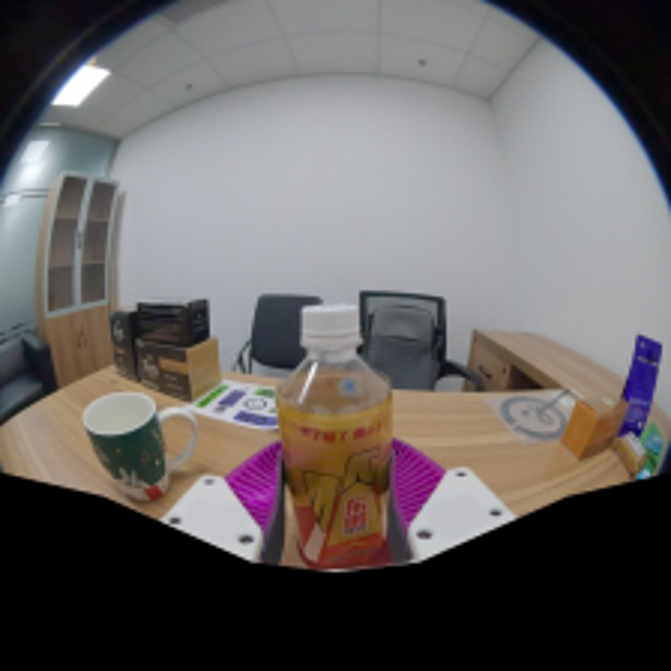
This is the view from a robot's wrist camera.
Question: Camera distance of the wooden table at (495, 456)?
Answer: 0.28 m

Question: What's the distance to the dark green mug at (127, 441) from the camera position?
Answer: 0.15 m

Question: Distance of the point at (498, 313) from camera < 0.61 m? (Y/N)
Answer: N

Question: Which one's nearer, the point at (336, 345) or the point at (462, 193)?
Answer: the point at (336, 345)

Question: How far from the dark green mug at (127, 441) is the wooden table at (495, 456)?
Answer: 0.42 m

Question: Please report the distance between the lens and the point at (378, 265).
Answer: 1.47 m

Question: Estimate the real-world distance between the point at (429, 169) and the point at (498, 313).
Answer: 1.01 m

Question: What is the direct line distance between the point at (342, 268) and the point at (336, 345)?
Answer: 1.45 m

